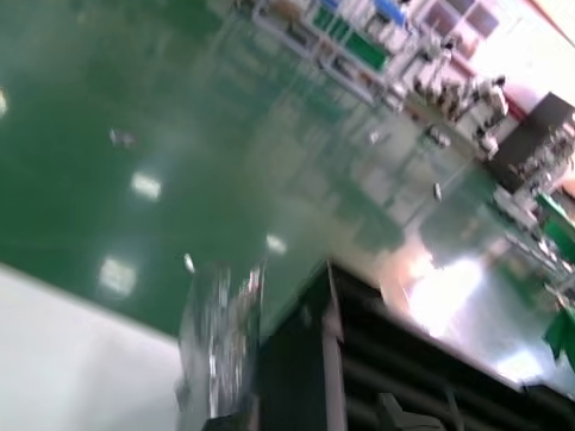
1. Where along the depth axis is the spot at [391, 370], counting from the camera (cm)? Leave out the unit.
39.9
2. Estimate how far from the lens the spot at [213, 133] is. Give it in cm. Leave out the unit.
300.5
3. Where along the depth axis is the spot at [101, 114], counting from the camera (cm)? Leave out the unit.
238.5
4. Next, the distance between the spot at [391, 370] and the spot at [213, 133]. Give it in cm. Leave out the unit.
274.3
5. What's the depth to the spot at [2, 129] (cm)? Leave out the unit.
186.0
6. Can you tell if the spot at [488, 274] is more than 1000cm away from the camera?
No.
